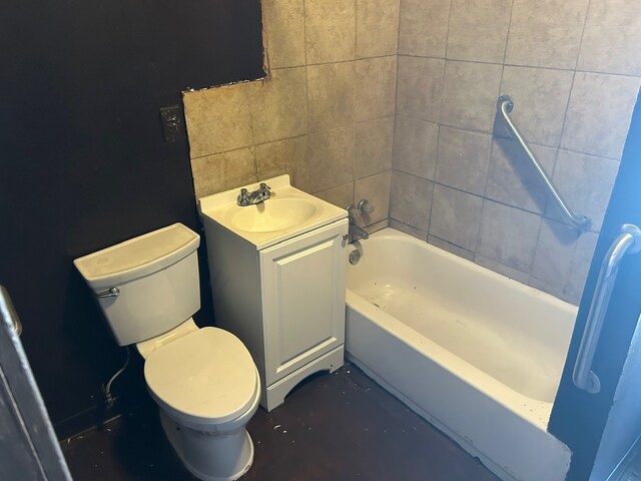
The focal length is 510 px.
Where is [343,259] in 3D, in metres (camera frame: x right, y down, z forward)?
(0.09, 0.07, 2.05)

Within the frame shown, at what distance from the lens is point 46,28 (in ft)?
4.80

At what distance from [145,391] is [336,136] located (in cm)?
137

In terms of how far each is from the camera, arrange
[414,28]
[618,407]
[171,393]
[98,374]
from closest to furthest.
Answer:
[618,407] < [171,393] < [98,374] < [414,28]

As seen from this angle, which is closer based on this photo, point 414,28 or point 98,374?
point 98,374

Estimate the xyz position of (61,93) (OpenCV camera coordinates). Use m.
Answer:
(-0.78, -0.44, 1.55)

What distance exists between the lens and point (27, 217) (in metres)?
1.60

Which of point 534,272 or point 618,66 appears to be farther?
point 534,272

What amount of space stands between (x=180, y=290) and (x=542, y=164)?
1476 mm

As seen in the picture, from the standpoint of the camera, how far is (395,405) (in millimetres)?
2109

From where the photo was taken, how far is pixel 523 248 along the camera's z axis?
86.7 inches

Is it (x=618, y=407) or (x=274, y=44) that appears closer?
(x=618, y=407)

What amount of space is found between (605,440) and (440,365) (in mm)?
575

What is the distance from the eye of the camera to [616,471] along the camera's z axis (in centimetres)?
171

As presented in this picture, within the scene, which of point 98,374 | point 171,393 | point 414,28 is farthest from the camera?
point 414,28

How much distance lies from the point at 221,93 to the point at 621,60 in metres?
1.38

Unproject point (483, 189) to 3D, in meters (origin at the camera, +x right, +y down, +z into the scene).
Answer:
(0.72, -0.23, 2.27)

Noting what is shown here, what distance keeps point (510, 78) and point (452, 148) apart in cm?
41

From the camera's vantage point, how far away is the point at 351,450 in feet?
6.30

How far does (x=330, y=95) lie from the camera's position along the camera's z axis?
2232 mm

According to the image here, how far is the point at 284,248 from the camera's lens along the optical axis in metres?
1.81

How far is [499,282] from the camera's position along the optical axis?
7.55 ft

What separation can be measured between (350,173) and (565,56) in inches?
40.8
